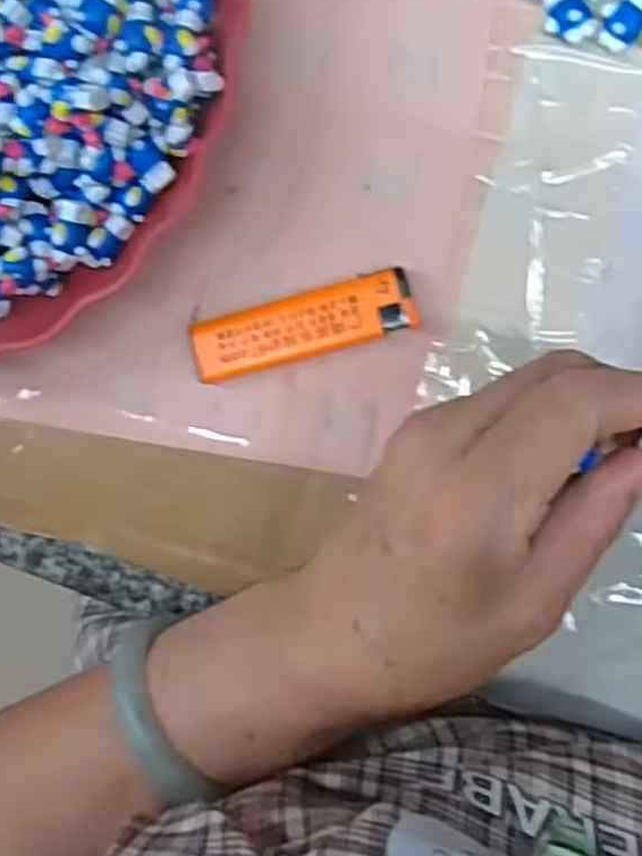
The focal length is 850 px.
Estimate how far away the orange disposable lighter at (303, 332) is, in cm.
30.6
